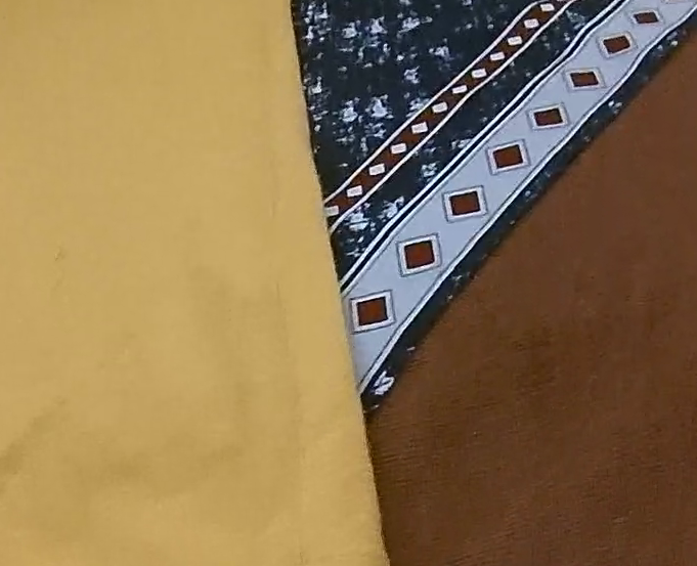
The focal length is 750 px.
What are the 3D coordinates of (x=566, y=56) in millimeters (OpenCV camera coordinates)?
(70, -75, 235)

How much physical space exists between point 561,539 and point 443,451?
0.111ft

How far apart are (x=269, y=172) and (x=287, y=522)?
11.7 cm

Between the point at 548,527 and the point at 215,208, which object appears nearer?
the point at 548,527

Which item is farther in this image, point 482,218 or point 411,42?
point 411,42

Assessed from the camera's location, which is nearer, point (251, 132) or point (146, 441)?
point (146, 441)

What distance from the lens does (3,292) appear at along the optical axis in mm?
256

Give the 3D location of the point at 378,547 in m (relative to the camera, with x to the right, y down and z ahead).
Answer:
(0.007, 0.056, 0.156)

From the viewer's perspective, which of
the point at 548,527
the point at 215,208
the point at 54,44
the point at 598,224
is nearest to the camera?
the point at 548,527

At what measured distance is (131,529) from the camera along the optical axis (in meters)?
0.18

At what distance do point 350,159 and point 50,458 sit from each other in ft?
0.41

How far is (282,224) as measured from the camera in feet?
0.73

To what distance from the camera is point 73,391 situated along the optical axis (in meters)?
0.21

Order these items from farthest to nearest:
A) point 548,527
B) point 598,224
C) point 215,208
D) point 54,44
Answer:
point 54,44
point 215,208
point 598,224
point 548,527

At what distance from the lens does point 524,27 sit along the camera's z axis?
9.89 inches

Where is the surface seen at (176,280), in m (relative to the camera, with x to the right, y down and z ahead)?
(-0.051, -0.001, 0.226)

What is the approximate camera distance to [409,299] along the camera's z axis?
19.5 cm

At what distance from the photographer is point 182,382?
202mm

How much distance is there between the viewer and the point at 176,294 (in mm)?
223

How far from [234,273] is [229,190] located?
36 millimetres

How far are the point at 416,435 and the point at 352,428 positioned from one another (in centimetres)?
1.5

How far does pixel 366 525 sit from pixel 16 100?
29.0 cm

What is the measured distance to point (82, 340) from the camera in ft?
0.74
